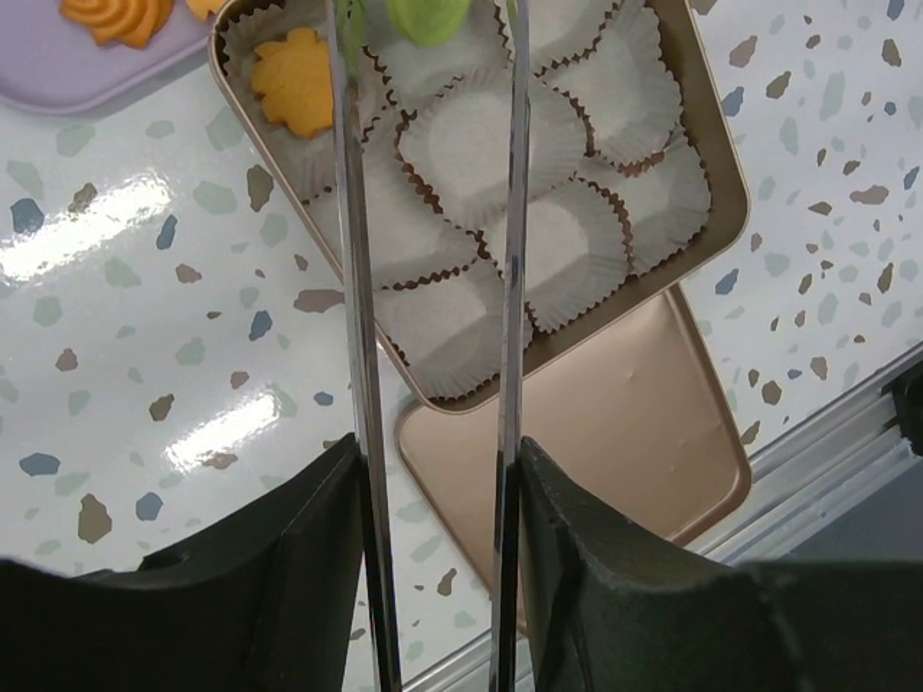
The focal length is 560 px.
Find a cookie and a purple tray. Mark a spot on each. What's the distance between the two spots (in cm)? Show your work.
Cookie: pixel (290, 78), depth ≈ 23.6 cm
Purple tray: pixel (55, 72), depth ≈ 22.5 cm
Gap in the image plane ≈ 9.2 cm
Depth gap = 23.6 − 22.5 = 1.1 cm
Straight-line distance = √(gap in the image plane² + depth gap²) = √(9.2² + 1.1²) = 9.3 cm
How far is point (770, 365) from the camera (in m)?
0.37
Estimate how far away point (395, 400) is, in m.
0.30
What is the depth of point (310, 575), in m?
0.09
